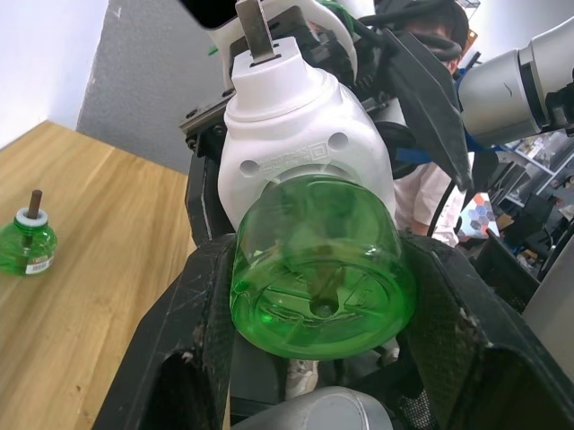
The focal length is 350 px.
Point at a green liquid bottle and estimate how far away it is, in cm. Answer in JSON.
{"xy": [315, 269], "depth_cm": 7.7}
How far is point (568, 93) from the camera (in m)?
0.21
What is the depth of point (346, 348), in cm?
8.9
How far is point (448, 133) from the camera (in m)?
0.11
